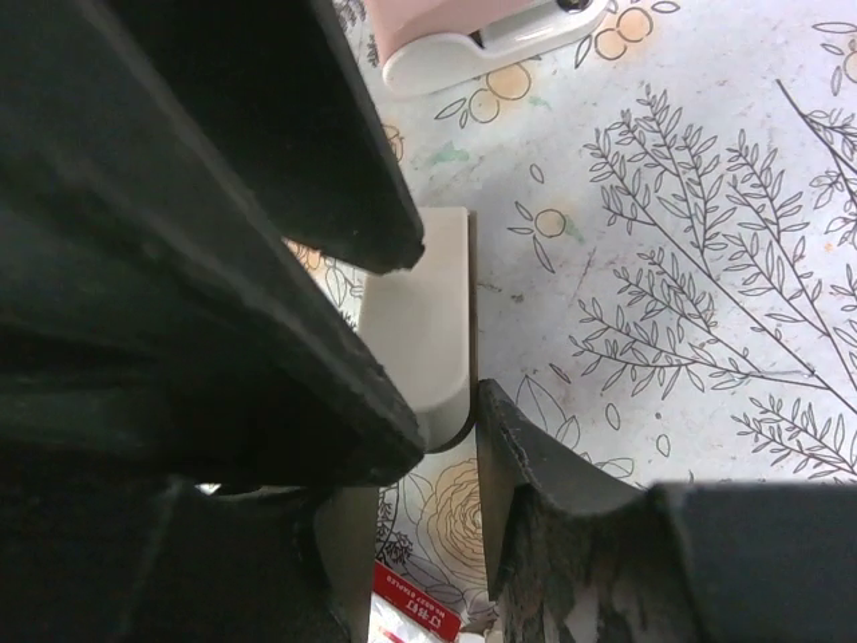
my fingertips and the pink stapler, less than 5 centimetres apart? (Y/N)
N

